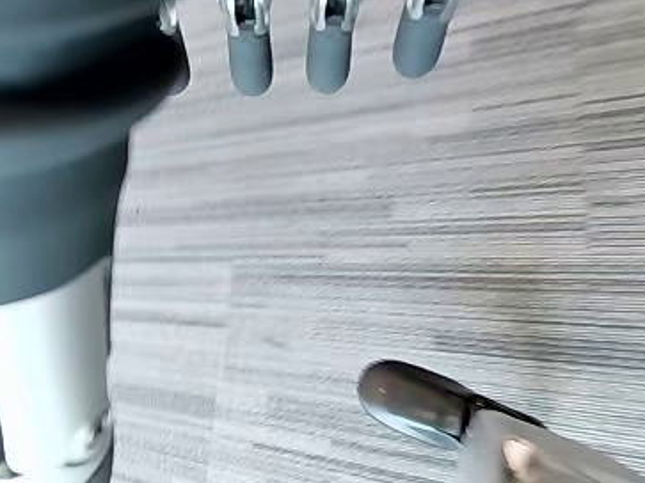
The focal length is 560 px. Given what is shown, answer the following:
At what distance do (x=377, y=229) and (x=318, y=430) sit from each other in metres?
0.265

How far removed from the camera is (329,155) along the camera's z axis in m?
0.805

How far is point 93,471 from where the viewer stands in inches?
3.71

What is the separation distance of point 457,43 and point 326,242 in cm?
30.9

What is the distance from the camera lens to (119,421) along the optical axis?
866mm

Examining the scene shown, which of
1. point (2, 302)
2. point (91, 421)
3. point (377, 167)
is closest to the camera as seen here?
point (2, 302)

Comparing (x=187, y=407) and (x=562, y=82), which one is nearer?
(x=562, y=82)

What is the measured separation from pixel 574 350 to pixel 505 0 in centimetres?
42.2

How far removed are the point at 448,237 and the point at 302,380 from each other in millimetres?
261

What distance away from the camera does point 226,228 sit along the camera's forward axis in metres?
0.854

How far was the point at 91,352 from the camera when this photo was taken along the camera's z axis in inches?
2.90

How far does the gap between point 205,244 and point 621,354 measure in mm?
533

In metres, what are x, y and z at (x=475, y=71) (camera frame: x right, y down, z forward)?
(0.187, -0.214, 0.740)

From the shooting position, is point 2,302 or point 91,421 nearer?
point 2,302

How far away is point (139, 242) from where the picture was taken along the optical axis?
920mm

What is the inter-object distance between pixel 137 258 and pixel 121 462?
0.316m

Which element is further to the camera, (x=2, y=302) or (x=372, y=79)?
(x=372, y=79)

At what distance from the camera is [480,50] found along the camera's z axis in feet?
2.429

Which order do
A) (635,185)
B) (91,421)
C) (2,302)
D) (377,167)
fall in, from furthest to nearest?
(377,167), (635,185), (91,421), (2,302)

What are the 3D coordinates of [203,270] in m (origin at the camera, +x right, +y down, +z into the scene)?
(-0.183, 0.046, 0.855)

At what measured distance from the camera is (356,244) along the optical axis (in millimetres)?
763

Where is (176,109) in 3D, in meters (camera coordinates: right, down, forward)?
(-0.254, -0.233, 0.947)

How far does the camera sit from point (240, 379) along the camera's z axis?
2.614 feet
